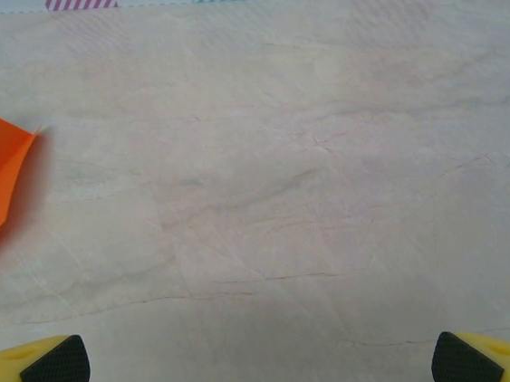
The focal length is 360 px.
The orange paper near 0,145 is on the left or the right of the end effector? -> left
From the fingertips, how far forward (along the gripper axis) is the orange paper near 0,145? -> 0.16 metres
